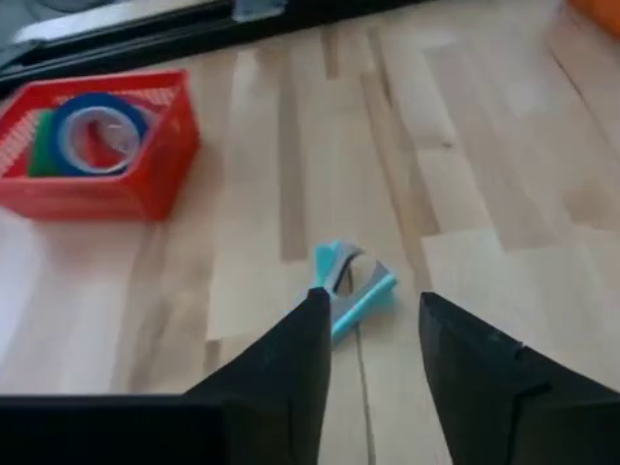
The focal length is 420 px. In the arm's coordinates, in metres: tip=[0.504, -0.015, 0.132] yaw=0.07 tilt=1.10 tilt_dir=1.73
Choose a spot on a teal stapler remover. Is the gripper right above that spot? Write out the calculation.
Teal stapler remover: pixel (348, 287)
Spot straight below the gripper: (405, 438)
Gap right in the image: about -0.023 m
Gap up in the image: about 0.076 m
Image right, in the arm's axes = (cos(yaw), sin(yaw)) = (cos(0.07), sin(0.07)) = (0.998, 0.070)
Image up, in the arm's axes = (-sin(yaw), cos(yaw)) = (-0.070, 0.998)
Move = gap right * image right + gap up * image up = -0.023 * (0.998, 0.070) + 0.076 * (-0.070, 0.998) = (-0.028, 0.074) m
Target = tip + move = (0.504, -0.015) + (-0.028, 0.074) = (0.476, 0.059) m
Distance to move = sqrt((-0.028)^2 + 0.074^2) = 0.079 m
Lined up (within 0.02 m)? 0.079 >= 0.02, so no
